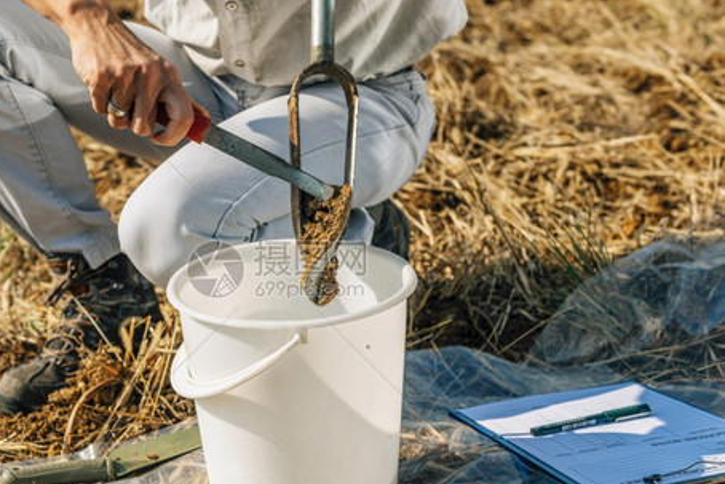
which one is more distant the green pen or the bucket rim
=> the green pen
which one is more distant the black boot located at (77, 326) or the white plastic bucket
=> the black boot
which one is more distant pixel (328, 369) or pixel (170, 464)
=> pixel (170, 464)
